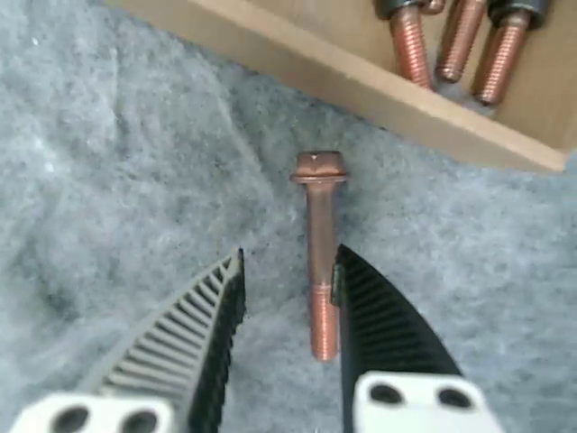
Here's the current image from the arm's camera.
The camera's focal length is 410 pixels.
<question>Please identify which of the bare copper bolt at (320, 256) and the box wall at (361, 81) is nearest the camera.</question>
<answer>The closer one is the box wall.</answer>
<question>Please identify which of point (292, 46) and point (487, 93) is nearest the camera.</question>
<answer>The closer one is point (292, 46).</answer>
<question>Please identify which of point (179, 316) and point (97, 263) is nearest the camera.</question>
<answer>The closer one is point (179, 316).</answer>
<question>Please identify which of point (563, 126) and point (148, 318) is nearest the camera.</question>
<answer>The closer one is point (148, 318).</answer>
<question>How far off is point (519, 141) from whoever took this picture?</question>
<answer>It's about 12.1 centimetres away.</answer>
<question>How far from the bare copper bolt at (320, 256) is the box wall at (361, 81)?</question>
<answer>About 5.9 centimetres, straight-line.</answer>
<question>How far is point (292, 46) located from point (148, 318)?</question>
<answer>I'd say 7.9 centimetres.</answer>
